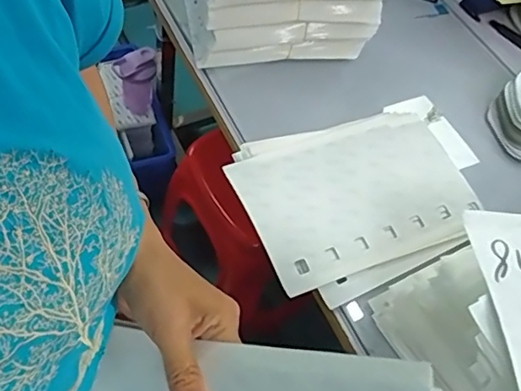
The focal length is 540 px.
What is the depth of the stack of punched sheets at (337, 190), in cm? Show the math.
Opposite edges: (262, 245), (465, 142)
Physical size ~ 27.3 cm
Size in pixels = sqrt((465 - 262)**2 + (245 - 142)**2) = 228 px
Depth = focal length * physical size / size in pixels = 540 * 27.3 / 228 = 64.7 cm
